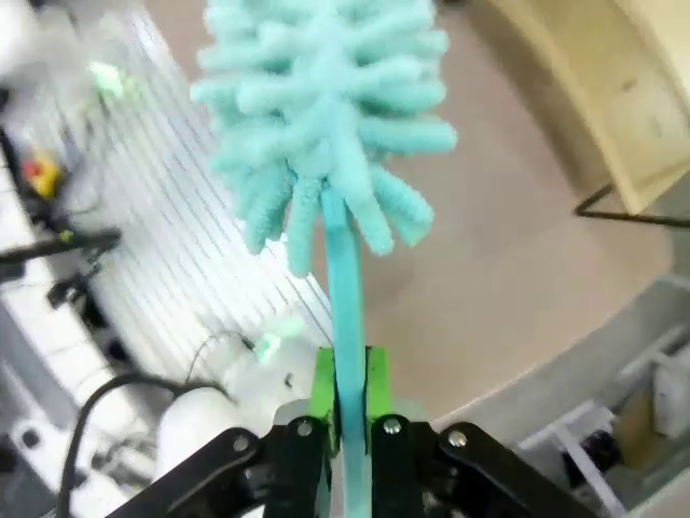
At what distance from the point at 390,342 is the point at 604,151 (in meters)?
0.420

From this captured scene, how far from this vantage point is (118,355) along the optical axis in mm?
792

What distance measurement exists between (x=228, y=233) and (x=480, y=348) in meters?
0.512

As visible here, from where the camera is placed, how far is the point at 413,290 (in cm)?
59.4

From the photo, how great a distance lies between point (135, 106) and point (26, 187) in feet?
1.127

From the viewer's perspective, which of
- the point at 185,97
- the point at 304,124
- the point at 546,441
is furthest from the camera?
the point at 546,441

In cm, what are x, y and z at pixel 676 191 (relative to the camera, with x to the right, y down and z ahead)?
(150.5, -33.8, 129.2)

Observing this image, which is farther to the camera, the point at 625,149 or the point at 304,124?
the point at 625,149

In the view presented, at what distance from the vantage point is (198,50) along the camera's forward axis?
0.550m

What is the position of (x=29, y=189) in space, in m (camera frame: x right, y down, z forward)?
(-0.754, -0.183, 0.700)

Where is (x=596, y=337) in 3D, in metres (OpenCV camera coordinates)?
(1.075, 0.305, 1.413)

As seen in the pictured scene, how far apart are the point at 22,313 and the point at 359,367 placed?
0.974 metres

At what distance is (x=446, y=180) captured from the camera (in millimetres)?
562

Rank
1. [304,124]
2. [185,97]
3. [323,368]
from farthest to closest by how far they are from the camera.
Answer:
[185,97]
[323,368]
[304,124]

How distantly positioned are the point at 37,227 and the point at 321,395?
37.17 inches

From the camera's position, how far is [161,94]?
2.326 feet

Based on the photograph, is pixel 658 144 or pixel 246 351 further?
pixel 246 351

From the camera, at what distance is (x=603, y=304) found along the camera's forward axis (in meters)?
0.574

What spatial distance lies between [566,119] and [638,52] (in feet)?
0.604

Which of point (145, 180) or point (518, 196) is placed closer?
point (518, 196)

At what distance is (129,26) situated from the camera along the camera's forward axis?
2.254ft

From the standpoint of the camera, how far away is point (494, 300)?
0.587 m

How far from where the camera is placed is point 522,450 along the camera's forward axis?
150.5 centimetres
